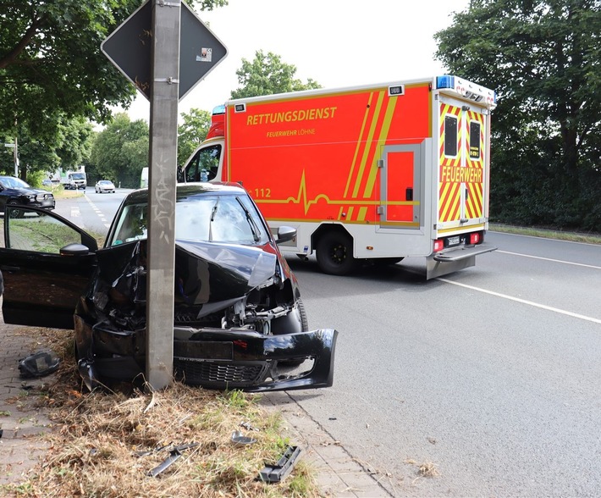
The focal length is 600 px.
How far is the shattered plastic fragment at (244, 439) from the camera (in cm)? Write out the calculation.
Edge pixels: (233, 432), (255, 442)
True span ≈ 14.2 cm
Apparent span = √((255 − 233)² + (442 − 432)²) = 24 px
Depth = focal length × true span / apparent span = 600 × 14.2 / 24 = 355.0 cm
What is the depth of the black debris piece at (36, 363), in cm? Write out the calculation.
Edge pixels: (18, 369), (59, 358)
True span ≈ 34.8 cm
Apparent span = √((59 − 18)² + (369 − 358)²) = 42 px
Depth = focal length × true span / apparent span = 600 × 34.8 / 42 = 497.1 cm
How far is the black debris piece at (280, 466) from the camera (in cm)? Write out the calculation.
Edge pixels: (257, 479), (301, 449)
True span ≈ 27.9 cm
Apparent span = √((301 − 257)² + (479 − 449)²) = 53 px
Depth = focal length × true span / apparent span = 600 × 27.9 / 53 = 315.8 cm
